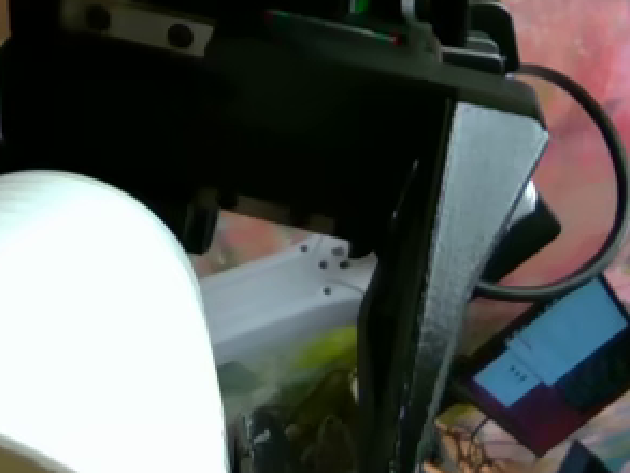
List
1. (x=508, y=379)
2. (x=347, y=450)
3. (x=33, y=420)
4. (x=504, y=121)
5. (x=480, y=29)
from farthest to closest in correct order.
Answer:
(x=508, y=379), (x=347, y=450), (x=480, y=29), (x=504, y=121), (x=33, y=420)

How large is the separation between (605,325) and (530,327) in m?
0.20

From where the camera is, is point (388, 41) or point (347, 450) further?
point (347, 450)

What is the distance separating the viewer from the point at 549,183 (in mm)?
1457

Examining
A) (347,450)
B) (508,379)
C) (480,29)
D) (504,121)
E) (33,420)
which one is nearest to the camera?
(33,420)

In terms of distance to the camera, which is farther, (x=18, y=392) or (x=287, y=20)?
(x=287, y=20)

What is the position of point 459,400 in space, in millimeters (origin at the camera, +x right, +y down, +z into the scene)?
(325, 378, 1698)

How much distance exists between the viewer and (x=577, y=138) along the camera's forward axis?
1.39 meters

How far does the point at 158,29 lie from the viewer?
0.15 metres

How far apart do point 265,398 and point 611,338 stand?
0.78 m

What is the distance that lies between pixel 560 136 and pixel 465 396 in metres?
0.61

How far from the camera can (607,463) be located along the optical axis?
8.181ft

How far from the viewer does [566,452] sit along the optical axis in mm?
2204

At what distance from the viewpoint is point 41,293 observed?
7.1 centimetres

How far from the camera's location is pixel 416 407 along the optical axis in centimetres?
11.5

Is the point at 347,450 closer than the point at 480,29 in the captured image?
No

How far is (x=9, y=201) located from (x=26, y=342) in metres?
0.04

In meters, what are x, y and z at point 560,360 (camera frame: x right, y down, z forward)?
(0.532, 0.270, 1.640)

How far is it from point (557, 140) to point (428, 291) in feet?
4.41

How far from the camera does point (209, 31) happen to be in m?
0.14

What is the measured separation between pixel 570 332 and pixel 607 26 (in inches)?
26.17

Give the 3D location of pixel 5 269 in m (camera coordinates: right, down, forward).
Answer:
(-0.033, 0.004, 0.072)

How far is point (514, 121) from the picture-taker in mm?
140
